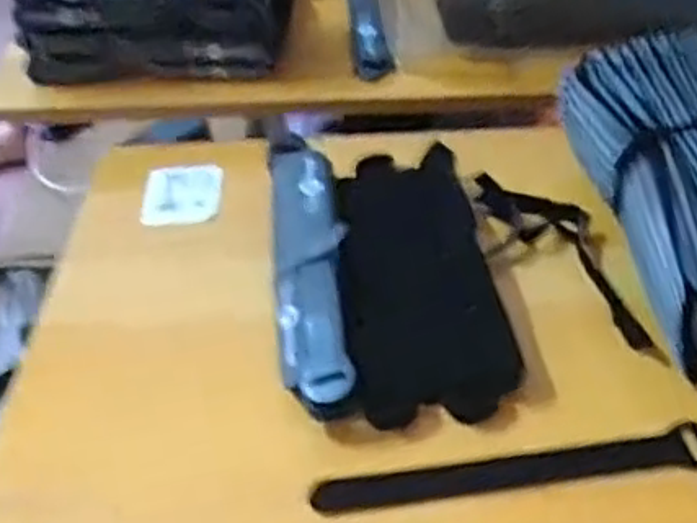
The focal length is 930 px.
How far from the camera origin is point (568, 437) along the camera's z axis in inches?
18.45

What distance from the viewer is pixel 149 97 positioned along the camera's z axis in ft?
2.48

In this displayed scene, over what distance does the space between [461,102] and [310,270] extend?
0.27m

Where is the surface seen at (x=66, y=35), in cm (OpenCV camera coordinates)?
(-21.6, -17.3, 70.9)

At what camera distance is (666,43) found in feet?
1.86

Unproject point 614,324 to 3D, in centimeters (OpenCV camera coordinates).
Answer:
(15.0, 3.5, 52.2)

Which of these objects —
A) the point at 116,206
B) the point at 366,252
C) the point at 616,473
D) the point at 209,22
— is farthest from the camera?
the point at 209,22

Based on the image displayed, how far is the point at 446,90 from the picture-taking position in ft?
2.36

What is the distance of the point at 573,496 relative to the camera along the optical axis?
0.44 meters

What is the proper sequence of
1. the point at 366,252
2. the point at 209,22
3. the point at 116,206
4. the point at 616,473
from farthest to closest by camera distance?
the point at 209,22
the point at 116,206
the point at 366,252
the point at 616,473

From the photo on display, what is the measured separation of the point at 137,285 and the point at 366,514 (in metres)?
0.23

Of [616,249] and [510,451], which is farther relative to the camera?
[616,249]

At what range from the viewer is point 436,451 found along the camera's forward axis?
46.8cm

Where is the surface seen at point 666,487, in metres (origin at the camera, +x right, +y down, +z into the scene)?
(0.150, 0.107, 0.438)

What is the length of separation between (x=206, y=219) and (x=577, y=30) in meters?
0.31

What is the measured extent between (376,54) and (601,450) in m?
0.39

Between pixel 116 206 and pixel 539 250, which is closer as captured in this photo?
pixel 539 250

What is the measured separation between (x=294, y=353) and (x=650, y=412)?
185mm

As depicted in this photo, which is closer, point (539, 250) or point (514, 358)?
point (514, 358)

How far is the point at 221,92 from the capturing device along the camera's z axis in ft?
2.49

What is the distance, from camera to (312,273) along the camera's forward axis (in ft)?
1.68

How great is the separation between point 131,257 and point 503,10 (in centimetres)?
33.2

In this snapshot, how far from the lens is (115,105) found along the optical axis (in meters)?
0.76
